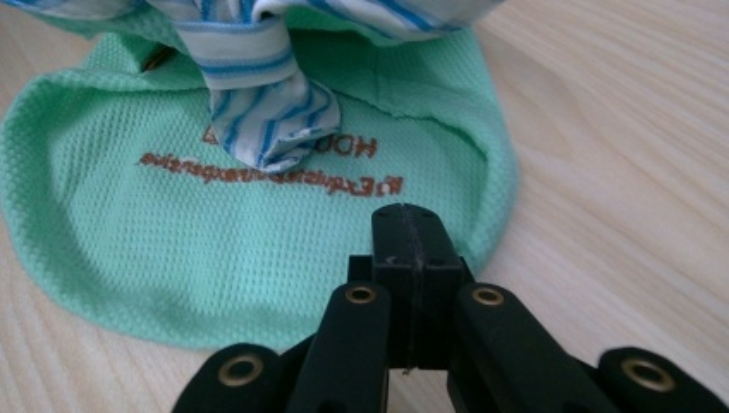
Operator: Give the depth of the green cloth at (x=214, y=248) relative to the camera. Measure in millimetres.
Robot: About 98 mm.
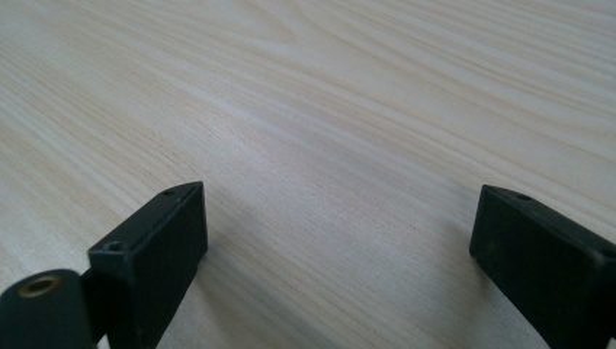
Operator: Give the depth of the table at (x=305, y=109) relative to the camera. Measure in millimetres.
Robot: About 129 mm.
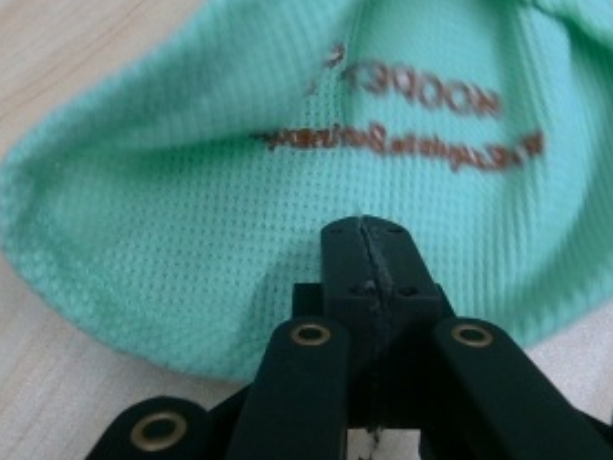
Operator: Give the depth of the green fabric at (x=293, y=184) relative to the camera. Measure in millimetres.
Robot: About 101 mm.
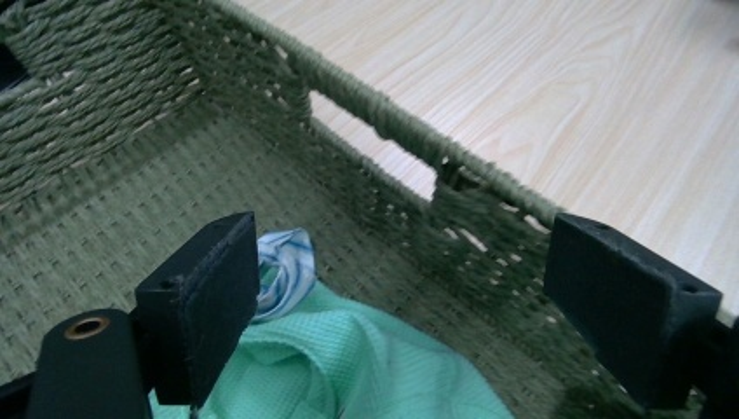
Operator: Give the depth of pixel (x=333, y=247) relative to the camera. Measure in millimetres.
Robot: About 244 mm.
